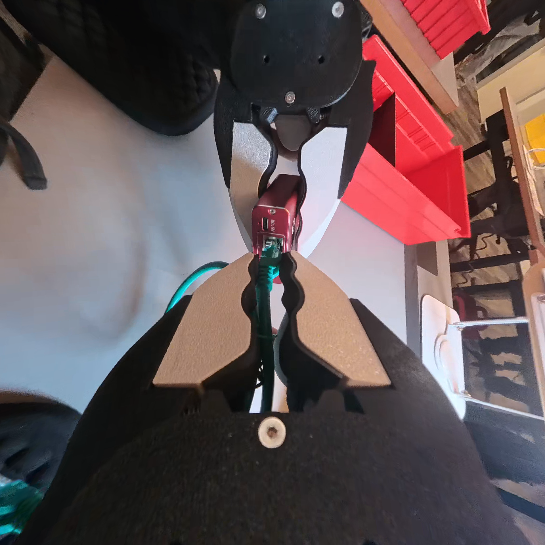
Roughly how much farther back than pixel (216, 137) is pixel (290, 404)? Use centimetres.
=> 11.0
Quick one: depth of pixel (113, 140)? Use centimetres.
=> 21.8
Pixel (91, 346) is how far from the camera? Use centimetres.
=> 18.4
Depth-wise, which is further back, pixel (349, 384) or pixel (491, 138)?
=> pixel (491, 138)
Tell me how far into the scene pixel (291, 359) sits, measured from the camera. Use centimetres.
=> 7.2
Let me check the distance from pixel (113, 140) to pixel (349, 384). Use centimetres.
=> 28.0
